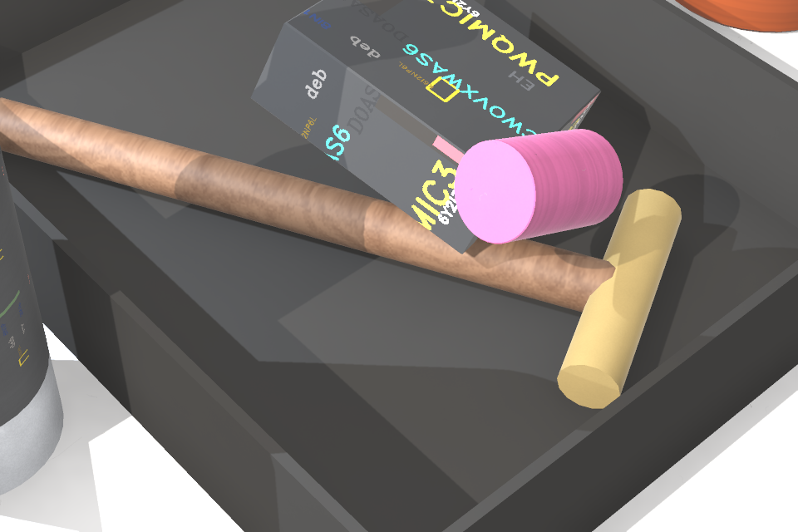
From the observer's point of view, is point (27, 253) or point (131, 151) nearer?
point (27, 253)

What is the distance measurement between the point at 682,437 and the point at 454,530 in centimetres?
13.8

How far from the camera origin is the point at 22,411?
59.9 cm

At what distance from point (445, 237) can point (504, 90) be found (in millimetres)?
75

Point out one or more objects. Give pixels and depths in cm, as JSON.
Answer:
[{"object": "cylinder", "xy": [537, 184], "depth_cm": 59.3}, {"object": "box", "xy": [415, 94], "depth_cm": 66.1}]

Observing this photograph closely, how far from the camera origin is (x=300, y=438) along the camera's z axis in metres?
0.64

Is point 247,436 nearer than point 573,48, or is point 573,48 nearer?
point 247,436

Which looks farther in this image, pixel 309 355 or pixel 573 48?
pixel 573 48

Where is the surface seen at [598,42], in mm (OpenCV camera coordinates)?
(99, -111, 768)

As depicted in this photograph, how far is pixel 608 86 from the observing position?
2.556 feet

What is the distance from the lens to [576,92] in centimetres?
71.6

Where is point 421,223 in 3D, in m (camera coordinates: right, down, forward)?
(0.010, -0.019, 0.673)

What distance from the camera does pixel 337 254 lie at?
708mm

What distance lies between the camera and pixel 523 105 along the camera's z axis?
69.0cm

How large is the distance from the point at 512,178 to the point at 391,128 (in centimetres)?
8.0

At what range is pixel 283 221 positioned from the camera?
703mm

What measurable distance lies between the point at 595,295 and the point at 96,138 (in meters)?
0.24

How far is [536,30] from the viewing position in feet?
2.63
